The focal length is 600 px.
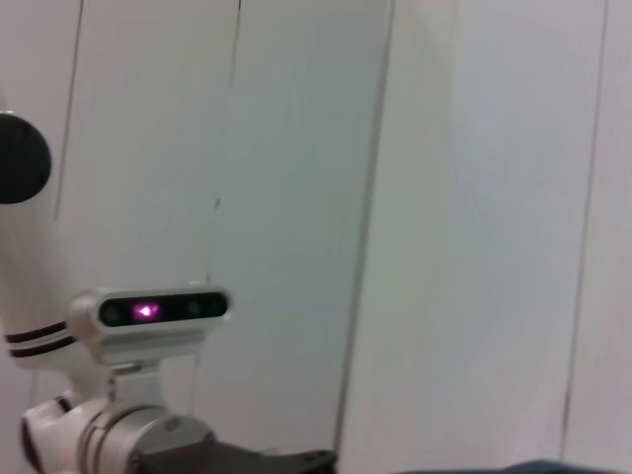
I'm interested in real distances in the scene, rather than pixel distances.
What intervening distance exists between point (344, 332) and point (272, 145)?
48.3 cm

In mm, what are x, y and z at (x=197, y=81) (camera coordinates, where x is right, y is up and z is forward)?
(-290, 367, 1396)

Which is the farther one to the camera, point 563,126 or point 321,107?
point 321,107

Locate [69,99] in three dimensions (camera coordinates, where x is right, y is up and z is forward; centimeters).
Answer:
(-57.4, 31.8, 136.9)

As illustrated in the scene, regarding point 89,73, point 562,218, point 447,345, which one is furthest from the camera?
point 89,73

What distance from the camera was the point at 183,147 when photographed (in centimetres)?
140.0

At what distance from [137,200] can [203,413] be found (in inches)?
20.81

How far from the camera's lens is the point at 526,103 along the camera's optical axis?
2.767 feet

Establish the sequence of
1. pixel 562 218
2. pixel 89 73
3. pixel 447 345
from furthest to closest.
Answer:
pixel 89 73, pixel 447 345, pixel 562 218

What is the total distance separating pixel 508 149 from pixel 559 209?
0.153 m

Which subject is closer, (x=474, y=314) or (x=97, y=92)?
(x=474, y=314)

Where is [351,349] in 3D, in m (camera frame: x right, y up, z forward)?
(0.067, -0.261, 1.417)

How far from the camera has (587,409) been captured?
2.226 ft

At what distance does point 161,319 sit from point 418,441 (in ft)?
2.614

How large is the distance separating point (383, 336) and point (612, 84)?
2.282ft

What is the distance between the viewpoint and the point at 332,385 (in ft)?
4.777

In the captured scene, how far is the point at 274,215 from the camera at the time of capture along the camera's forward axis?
1427mm

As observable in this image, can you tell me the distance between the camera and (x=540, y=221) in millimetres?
788

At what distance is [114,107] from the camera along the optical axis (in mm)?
1379

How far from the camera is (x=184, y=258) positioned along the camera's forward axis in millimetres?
1412

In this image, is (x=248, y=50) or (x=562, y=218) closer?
(x=562, y=218)

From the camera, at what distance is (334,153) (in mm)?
1434

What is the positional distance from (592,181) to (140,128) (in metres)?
1.021
